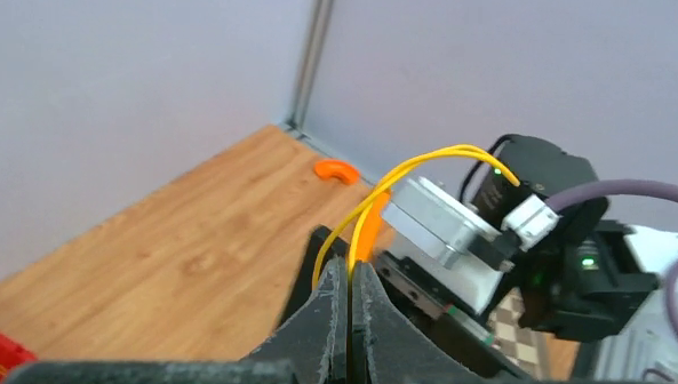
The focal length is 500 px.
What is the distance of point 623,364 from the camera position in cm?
79.4

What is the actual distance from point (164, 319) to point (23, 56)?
1.155 ft

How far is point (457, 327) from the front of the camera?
0.246 m

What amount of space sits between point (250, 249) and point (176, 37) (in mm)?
327

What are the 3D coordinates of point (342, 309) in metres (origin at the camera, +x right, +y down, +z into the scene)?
(0.001, 0.024, 0.102)

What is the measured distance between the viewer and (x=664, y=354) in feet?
2.724

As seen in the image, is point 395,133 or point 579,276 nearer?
point 579,276

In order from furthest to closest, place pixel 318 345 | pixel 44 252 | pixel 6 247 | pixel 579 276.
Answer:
1. pixel 44 252
2. pixel 6 247
3. pixel 579 276
4. pixel 318 345

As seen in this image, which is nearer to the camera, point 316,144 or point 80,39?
point 80,39

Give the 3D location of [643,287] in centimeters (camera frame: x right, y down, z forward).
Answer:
(20.0, 6.3, 31.4)

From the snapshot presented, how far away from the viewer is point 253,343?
667 mm

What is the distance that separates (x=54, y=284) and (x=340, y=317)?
683 mm

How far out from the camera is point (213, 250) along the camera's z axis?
761mm

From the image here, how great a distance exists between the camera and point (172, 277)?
0.710m

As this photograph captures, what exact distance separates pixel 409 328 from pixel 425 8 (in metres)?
0.812

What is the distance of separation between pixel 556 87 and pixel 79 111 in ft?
2.217

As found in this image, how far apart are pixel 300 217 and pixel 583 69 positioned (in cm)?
50.6

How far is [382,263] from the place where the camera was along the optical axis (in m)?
0.270

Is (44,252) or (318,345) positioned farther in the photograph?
(44,252)

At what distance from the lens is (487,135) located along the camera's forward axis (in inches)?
34.16

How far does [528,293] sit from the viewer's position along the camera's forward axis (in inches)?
13.28

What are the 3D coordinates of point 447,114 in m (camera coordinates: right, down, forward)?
(0.196, -0.138, 0.891)

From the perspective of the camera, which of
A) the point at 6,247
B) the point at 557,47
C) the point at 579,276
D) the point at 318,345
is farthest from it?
the point at 557,47
